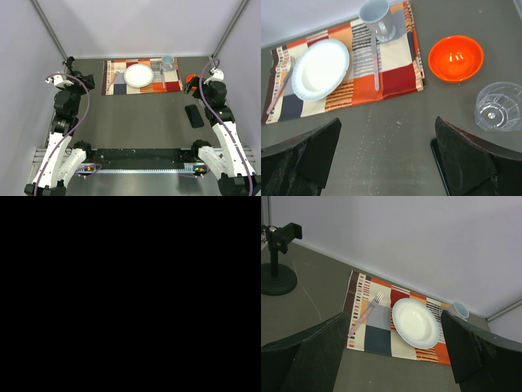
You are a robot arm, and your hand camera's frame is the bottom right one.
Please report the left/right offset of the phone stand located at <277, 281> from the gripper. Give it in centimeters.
Left by 33.3 cm
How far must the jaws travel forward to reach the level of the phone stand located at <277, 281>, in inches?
9.1 in
